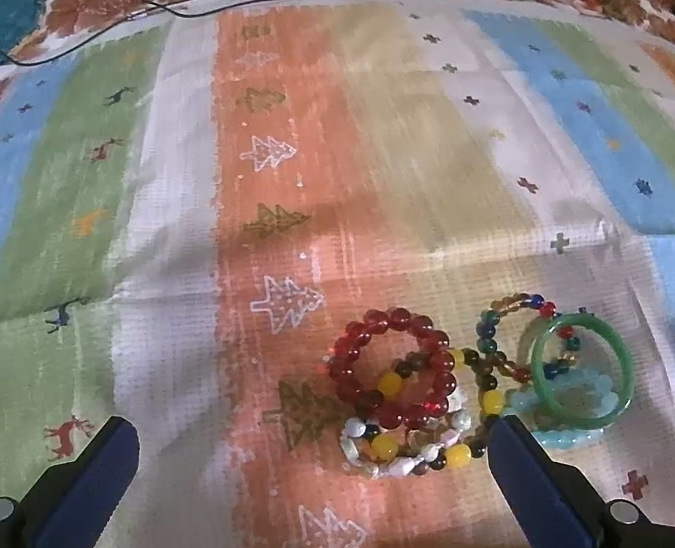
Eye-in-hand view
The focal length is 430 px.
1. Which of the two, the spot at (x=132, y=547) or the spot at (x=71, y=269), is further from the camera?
The spot at (x=71, y=269)
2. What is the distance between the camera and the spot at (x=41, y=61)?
427 mm
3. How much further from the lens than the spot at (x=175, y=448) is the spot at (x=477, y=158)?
122 mm
